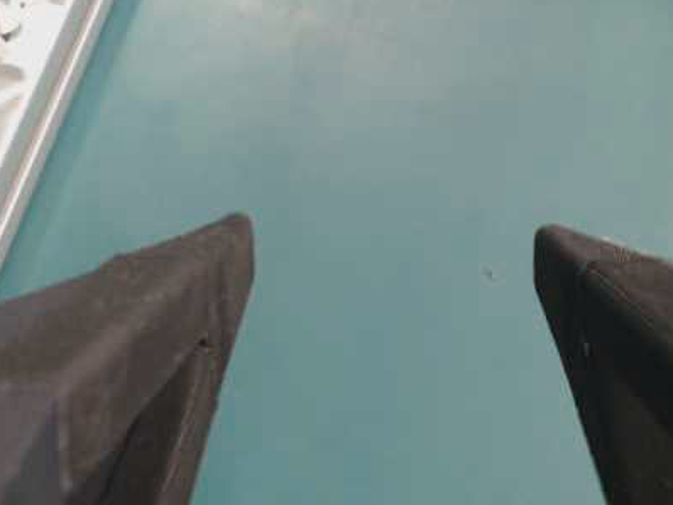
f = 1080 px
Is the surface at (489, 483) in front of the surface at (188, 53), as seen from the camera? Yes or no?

yes

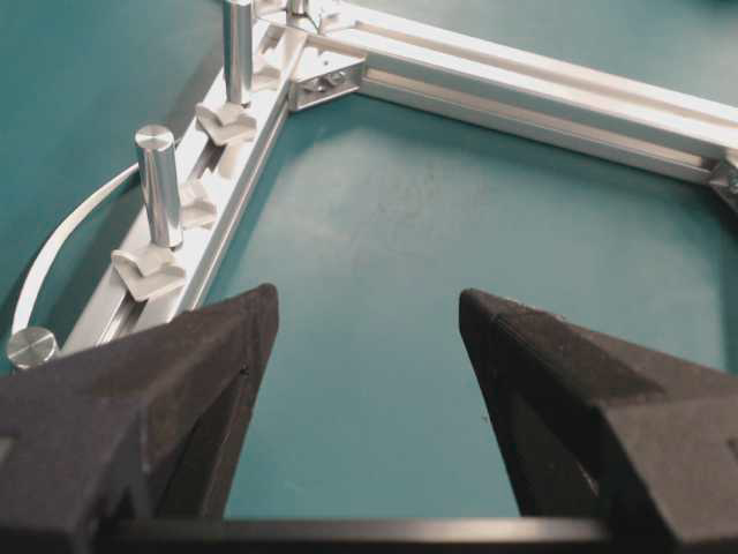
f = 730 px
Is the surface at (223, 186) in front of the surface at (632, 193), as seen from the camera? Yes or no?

yes

